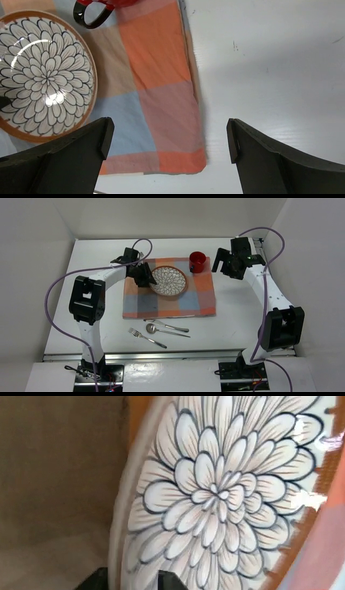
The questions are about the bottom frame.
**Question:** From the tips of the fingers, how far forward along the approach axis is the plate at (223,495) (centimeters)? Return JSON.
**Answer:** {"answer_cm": 6.6}

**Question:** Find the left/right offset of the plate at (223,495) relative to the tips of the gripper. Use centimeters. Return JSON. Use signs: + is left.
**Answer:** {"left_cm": -5.1}

